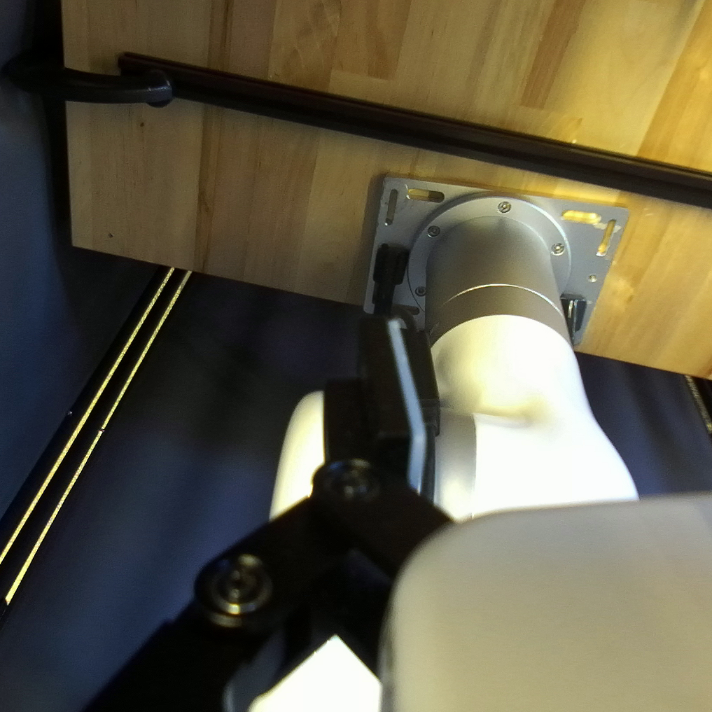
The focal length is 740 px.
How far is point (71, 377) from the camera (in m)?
0.78
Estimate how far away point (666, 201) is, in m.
0.54
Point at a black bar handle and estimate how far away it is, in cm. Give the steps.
Position in the image: (44, 77)
Edge pixels: (3, 70), (173, 94)
Span in pixels = √((173 - 3)² + (94 - 70)²) = 172 px
Physical span ≈ 11.9 cm
Distance from the camera = focal length · physical span / span in pixels = 740 · 11.9 / 172 = 51.2 cm
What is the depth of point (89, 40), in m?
0.54
